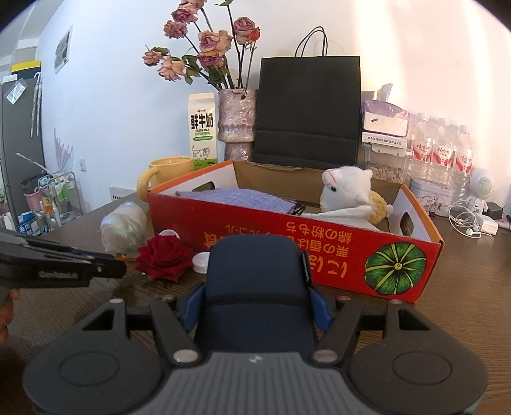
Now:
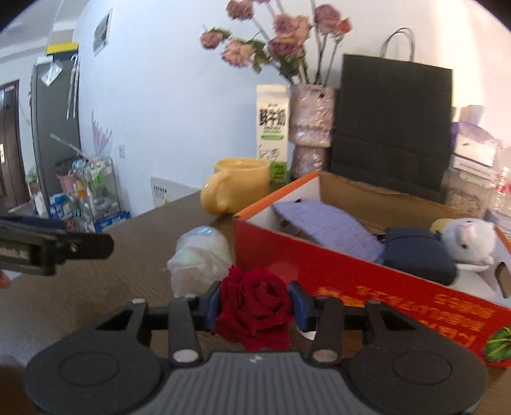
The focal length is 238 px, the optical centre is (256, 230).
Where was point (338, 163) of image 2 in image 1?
[260, 154]
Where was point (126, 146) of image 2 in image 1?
[86, 159]
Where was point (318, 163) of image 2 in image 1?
[245, 156]
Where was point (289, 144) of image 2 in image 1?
[220, 143]
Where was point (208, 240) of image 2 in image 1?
[126, 209]
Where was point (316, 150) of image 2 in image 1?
[242, 145]
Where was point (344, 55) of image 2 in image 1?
[262, 59]
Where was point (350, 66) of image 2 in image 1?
[267, 68]
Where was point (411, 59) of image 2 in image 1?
[324, 53]
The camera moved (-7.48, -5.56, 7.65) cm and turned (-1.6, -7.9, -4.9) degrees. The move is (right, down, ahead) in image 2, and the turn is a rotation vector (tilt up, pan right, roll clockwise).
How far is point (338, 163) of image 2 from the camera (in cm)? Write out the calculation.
Match in image 1: (260, 154)
Lens distortion: too large to triangulate
Depth by eye ≈ 50.3 cm
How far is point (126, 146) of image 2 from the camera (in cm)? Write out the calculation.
Match in image 1: (86, 159)
Lens distortion: too large to triangulate
Depth by eye ≈ 127.5 cm
